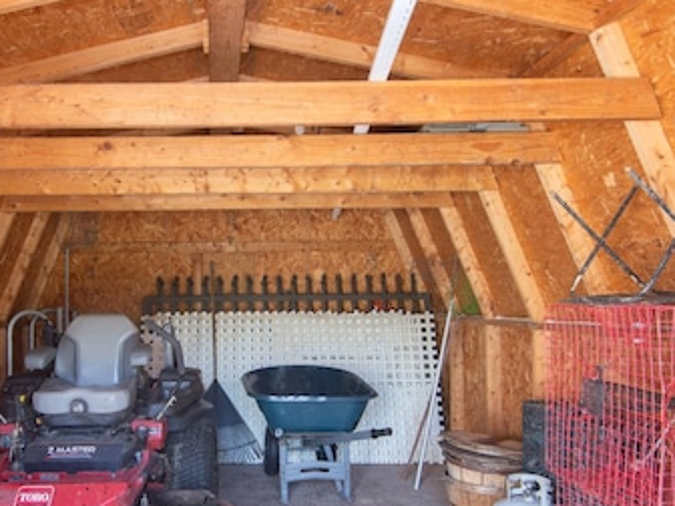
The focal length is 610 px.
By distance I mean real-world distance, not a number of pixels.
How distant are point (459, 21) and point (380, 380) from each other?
11.9 ft

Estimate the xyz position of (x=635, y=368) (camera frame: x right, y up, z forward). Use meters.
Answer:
(1.14, -0.47, 2.61)

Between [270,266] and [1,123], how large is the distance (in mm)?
4165

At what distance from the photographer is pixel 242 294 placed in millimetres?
6123

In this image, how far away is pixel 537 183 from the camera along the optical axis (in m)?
3.71

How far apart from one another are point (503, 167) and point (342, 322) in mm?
2499

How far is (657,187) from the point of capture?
2749 mm

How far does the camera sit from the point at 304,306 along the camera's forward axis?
619cm

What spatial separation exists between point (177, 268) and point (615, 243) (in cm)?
417

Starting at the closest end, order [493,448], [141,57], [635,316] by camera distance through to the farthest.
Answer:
[635,316] → [141,57] → [493,448]

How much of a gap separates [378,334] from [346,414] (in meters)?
1.61

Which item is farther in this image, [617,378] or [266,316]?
[266,316]

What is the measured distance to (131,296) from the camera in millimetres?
6057

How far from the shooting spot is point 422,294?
634 cm

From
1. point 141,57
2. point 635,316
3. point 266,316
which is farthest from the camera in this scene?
point 266,316

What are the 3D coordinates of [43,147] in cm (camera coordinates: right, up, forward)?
(-152, 55, 300)

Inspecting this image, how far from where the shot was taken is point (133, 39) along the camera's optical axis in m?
3.04

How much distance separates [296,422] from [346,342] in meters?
1.61

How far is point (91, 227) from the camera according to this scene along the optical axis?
5994mm

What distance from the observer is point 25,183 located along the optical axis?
3623mm

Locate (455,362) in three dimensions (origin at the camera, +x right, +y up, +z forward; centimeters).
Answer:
(106, -105, 596)

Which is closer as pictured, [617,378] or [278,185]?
[617,378]

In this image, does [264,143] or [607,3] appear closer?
[607,3]
